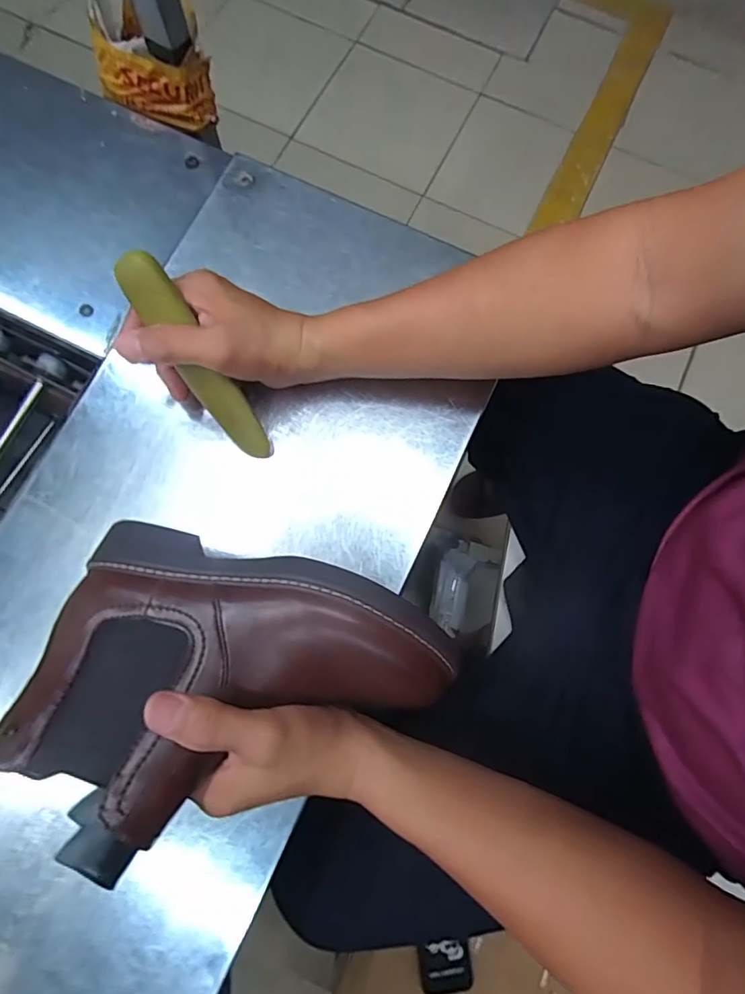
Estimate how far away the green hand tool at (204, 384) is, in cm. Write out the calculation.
Opposite edges: (125, 253), (262, 458)
Actual size across the view ≈ 17.8 cm
Size in pixels = √((262 - 125)² + (458 - 253)²) = 247 px
Focal length ≈ 510 px
Distance = focal length · actual size / size in pixels = 510 · 17.8 / 247 = 36.8 cm
